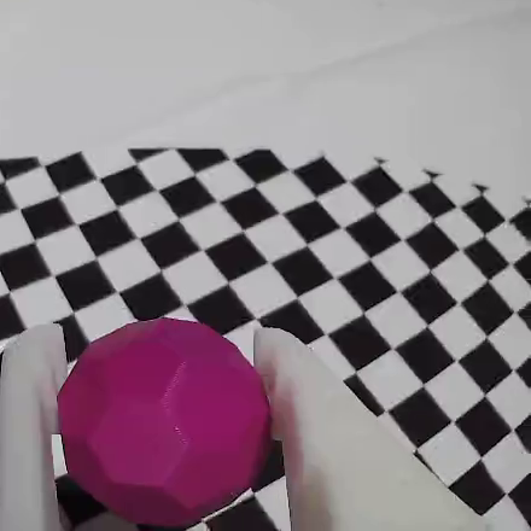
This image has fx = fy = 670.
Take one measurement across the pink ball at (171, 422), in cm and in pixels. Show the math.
Real size ≈ 3.3 cm
Endpoints: (59, 422), (269, 422)
Size in pixels = 269 - 59 = 210 px
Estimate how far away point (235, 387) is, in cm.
9.9
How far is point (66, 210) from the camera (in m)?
0.292
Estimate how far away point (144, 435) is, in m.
0.091
